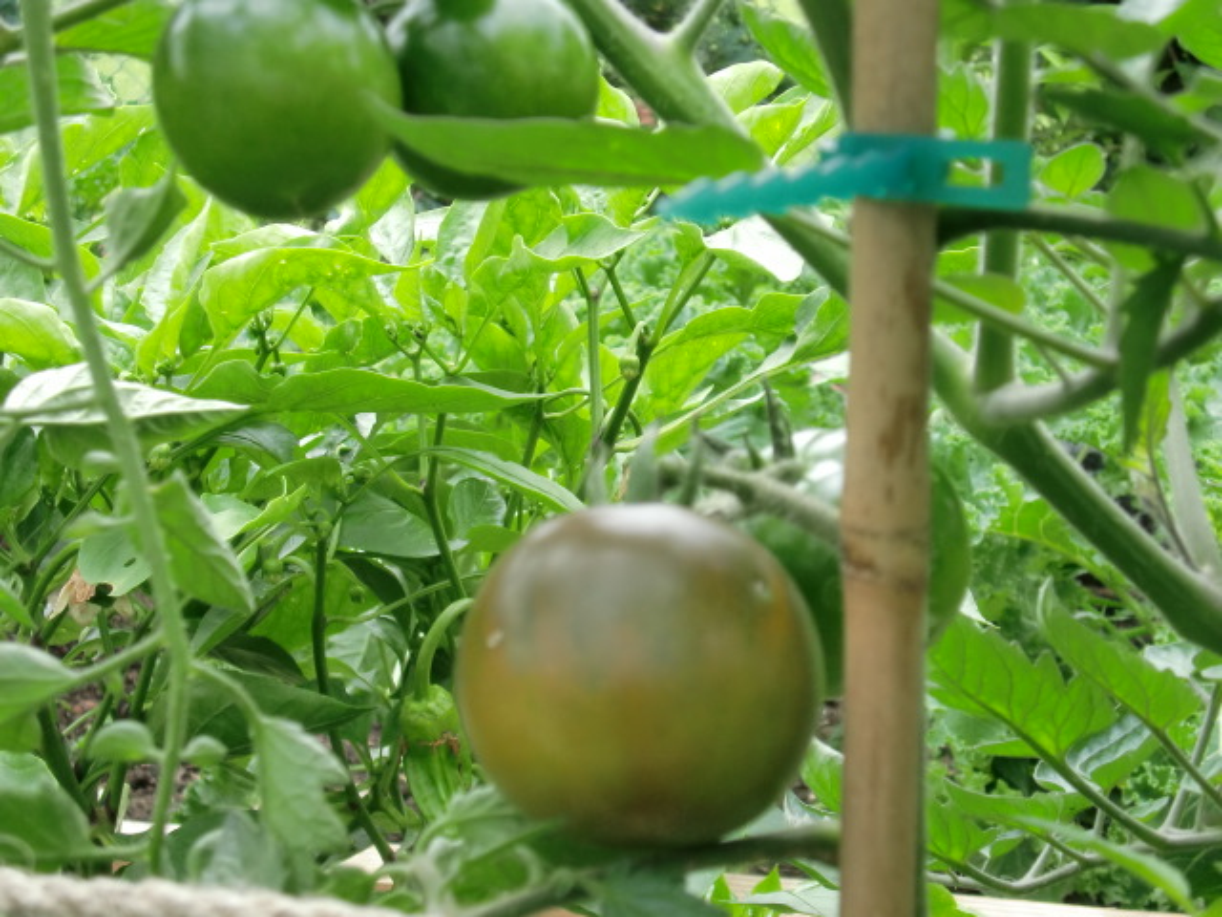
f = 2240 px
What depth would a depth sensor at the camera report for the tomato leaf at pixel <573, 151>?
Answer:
0.330 m.
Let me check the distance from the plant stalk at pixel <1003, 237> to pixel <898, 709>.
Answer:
0.099 m.
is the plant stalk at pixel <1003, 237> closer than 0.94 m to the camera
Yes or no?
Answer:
Yes.
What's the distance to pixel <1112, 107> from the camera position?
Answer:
0.341 m.
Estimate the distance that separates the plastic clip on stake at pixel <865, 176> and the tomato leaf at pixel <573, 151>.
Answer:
0.043 m.
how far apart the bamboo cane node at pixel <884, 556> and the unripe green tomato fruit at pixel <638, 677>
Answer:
0.042 m.
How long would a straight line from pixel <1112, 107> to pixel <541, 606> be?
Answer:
0.115 m.
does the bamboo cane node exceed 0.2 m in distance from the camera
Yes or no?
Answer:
Yes.
